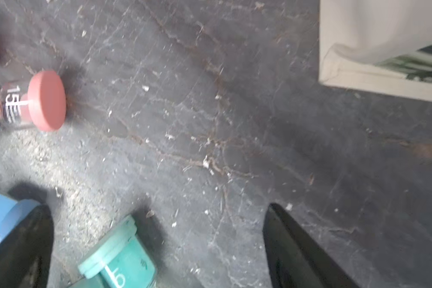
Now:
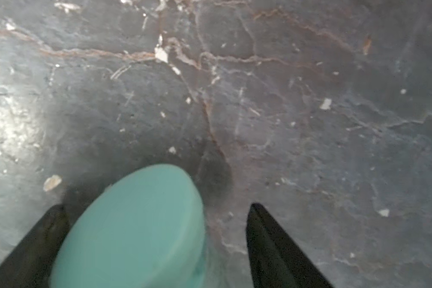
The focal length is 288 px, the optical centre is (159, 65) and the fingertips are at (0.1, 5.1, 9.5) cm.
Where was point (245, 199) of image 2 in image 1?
[242, 251]
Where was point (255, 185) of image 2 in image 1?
[248, 244]
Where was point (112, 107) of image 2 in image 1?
[181, 184]
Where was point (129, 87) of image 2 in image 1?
[190, 176]
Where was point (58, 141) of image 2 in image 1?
[156, 194]
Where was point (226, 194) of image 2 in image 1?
[231, 244]
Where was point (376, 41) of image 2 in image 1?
[317, 178]
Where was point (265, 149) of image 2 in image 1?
[254, 224]
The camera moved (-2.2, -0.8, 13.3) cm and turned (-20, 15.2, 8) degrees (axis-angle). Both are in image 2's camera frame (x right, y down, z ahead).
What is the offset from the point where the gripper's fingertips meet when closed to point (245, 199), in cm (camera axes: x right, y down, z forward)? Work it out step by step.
Same point in image 1: (242, 251)
Lens distortion: small, but non-square pixels can throw off triangulation
Estimated depth: about 10.6 cm
Right of the camera: about 3.2 cm
Down from the camera: about 4.6 cm
Offset = (right, down, depth) - fingertips = (3.2, 4.6, 10.6) - (0.1, 5.1, 9.5) = (3.1, -0.5, 1.1) cm
Is that point where the fingertips would close? maybe
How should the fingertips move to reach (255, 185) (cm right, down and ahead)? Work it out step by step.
Same point in image 1: (248, 244)
Lens distortion: small
Corrected for the turn = (248, 244) rotated by (20, -15.2, -8) degrees = (176, 114)
Parallax in x = 176 - 255 = -79 px
Pixels from centre = 176 - 159 = 17 px
Depth = (focal length * move right - pixels from centre * move ahead) / parallax = (288 * (-2.2) - 17 * 13.3) / (-79) = (-633.6 - 226.1) / (-79) = -859.7 / (-79) = 10.9 cm
Right of the camera: about 3.6 cm
Down from the camera: about 4.3 cm
Offset = (right, down, depth) - fingertips = (3.6, 4.3, 10.9) - (0.1, 5.1, 9.5) = (3.5, -0.8, 1.4) cm
Is that point where the fingertips would close? no
